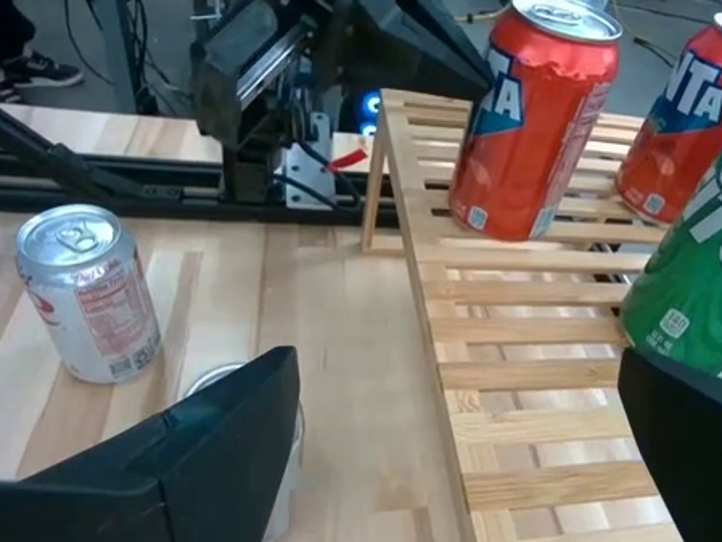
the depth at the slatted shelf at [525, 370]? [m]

0.248 metres

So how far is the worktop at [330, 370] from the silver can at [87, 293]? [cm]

18.2 centimetres

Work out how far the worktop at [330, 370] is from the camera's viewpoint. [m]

0.426 metres

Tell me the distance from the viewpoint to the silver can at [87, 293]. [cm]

31.0 centimetres

